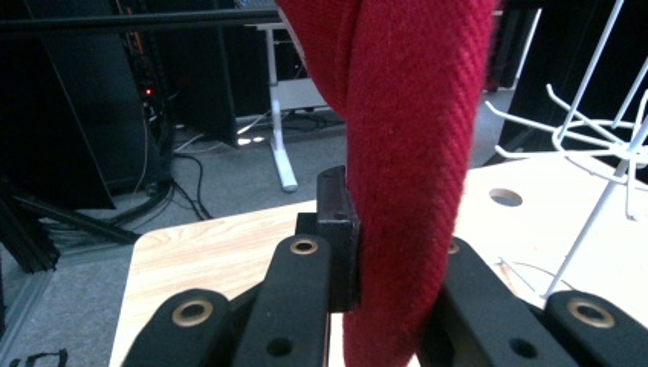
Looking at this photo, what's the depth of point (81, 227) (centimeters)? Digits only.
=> 112.6
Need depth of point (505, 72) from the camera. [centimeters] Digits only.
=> 231.2
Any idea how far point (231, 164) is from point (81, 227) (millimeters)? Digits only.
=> 699
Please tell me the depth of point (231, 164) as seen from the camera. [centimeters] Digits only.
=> 167.0
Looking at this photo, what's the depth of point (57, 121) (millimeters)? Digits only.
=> 1014
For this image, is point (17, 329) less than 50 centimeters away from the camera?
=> no
